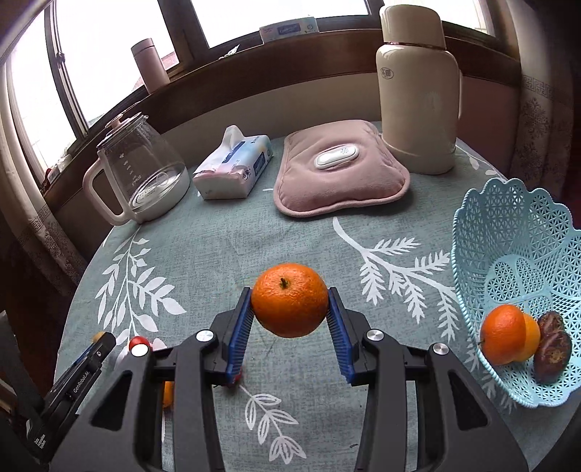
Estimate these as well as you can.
How much distance separates the camera from the round dimpled orange located at (x=289, y=300)? Use inches. Leave out the unit.

3.9

What's the straight distance from the round dimpled orange located at (x=289, y=300) over to the spot at (x=199, y=180)? Use inches. Leave out the unit.

11.3

Can you tell me which is farther away, the spot at (x=199, y=180) or the spot at (x=312, y=423)?

spot at (x=199, y=180)

If you measured from the camera, would the spot at (x=387, y=332) or the spot at (x=380, y=259) be closer?

spot at (x=387, y=332)

How far from the spot at (x=312, y=423) is the spot at (x=380, y=259)? Use inches. Leave out the unit.

5.9

Could you estimate how far the spot at (x=381, y=191) is from the camera? Use inches. Leave out the unit.

8.8

How distant is the spot at (x=408, y=68) from the spot at (x=381, y=191)? Use inches. Leave out the unit.

6.4

From where this photo was taken, how far away is the spot at (x=408, y=68)? Use inches. Leave out the unit.

7.0

